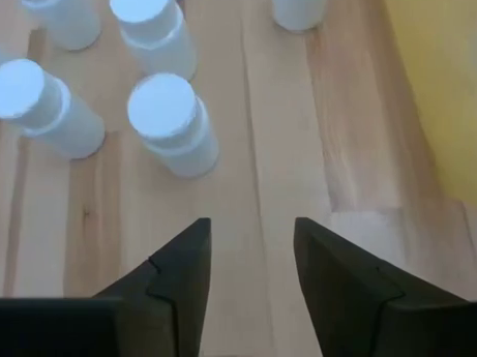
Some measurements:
### Zoomed in at the bottom of this image and scrolling up, which of the round cap near [21, 94] or the bottle cap near [143, 5] comes into view first?
the round cap

### To place a cup beside the round cap near [21, 94] on the side away from the bottle cap near [143, 5], should it go left or right of the round cap near [21, 94] in the image?
left

### If the round cap near [21, 94] were shoved sideways into the bottle cap near [143, 5], which side of the round cap near [21, 94] would take the hit, left or right, as the camera sees it?
right

